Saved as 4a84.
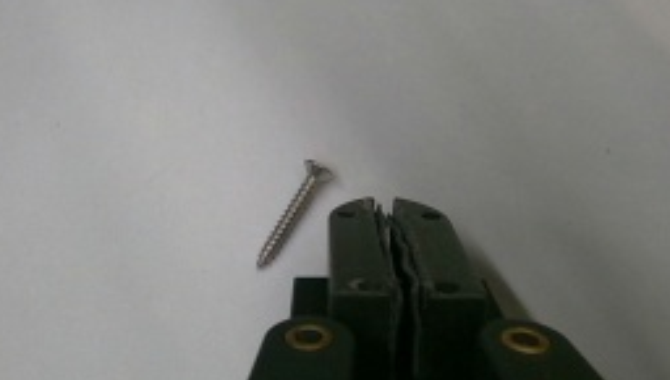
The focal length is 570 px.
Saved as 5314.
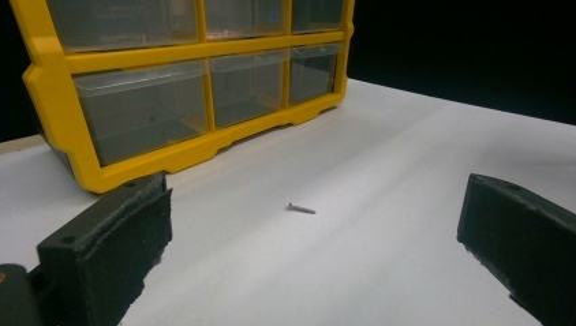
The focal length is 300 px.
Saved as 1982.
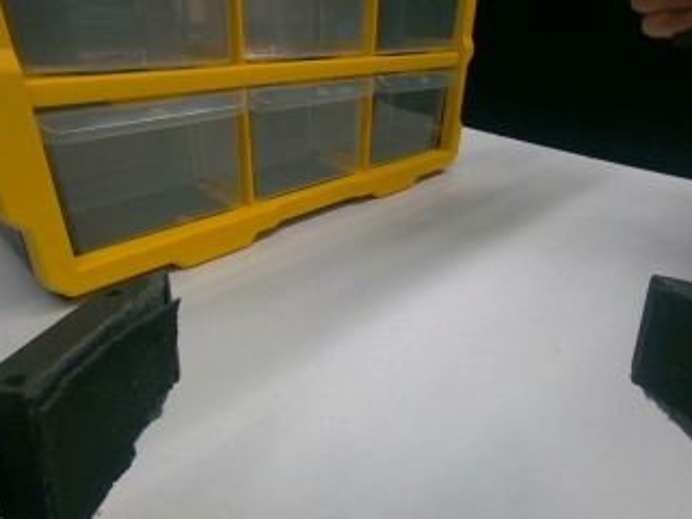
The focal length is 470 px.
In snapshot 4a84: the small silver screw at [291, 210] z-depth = 120 mm
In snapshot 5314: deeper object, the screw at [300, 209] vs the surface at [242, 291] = the screw at [300, 209]
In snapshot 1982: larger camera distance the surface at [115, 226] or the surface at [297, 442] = the surface at [115, 226]
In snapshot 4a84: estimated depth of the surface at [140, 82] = 139 mm
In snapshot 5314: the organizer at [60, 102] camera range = 211 mm
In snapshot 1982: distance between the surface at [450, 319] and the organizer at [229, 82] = 193 mm
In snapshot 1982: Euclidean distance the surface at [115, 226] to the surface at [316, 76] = 166 mm
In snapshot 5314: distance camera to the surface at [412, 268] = 207 mm
